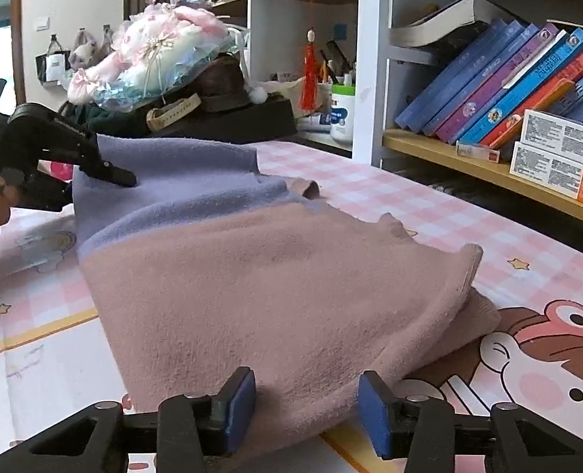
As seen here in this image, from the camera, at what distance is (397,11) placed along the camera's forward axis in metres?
0.537

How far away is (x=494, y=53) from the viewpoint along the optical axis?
1.490 feet

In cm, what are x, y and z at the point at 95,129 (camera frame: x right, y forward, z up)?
(-32.4, 61.4, 18.5)

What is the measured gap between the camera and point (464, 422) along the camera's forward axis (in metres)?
0.080

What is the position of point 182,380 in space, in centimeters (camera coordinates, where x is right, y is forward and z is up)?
(-4.0, 14.0, -5.2)

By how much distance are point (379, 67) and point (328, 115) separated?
274 mm

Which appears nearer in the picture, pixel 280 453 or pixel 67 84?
pixel 280 453

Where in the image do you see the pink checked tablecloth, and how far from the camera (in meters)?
(17,357), 0.198 meters

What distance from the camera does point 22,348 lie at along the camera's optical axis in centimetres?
20.5

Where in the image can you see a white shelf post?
(373,46)

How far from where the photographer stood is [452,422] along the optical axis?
0.076 metres

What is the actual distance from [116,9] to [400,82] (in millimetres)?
2476

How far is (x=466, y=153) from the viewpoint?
0.479 meters

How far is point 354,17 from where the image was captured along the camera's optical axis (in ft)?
2.880

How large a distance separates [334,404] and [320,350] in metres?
0.022

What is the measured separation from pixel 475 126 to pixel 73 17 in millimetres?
2660

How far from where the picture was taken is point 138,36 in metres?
0.662

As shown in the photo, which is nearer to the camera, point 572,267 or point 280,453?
point 280,453

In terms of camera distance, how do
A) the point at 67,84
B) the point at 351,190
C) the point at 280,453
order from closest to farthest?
the point at 280,453 < the point at 351,190 < the point at 67,84
